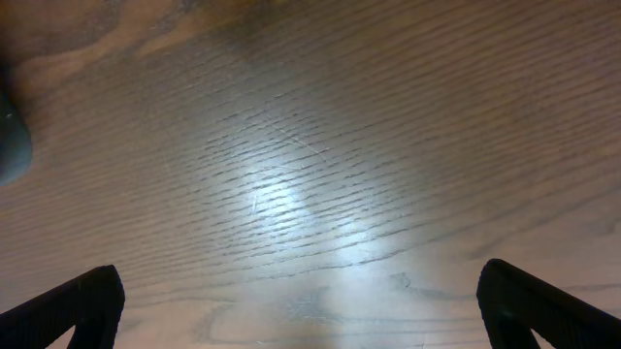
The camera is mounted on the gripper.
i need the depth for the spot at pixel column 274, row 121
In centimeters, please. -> 17.4 centimeters
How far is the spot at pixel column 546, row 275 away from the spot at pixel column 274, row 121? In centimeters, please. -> 20.7 centimeters
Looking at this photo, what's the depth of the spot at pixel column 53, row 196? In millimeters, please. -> 208 millimeters
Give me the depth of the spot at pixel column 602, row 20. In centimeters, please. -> 14.0 centimeters
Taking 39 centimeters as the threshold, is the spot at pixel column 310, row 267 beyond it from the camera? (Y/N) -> N
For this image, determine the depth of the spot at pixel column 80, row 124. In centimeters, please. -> 18.3 centimeters
